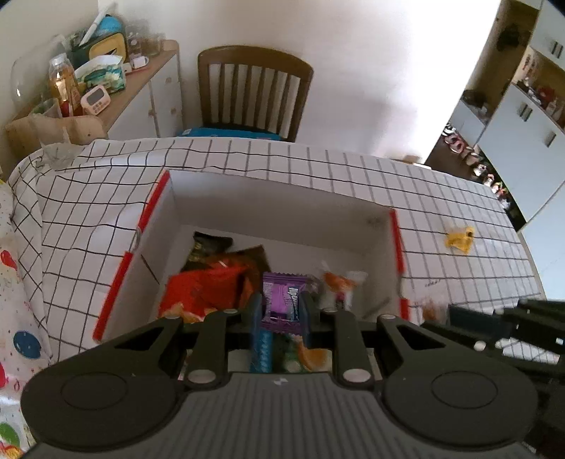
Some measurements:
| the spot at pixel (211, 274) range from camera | 0.232 m |
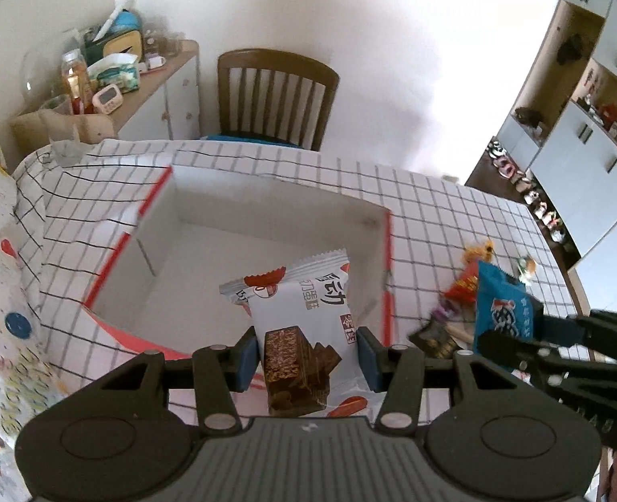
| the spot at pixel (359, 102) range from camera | 1.045 m |
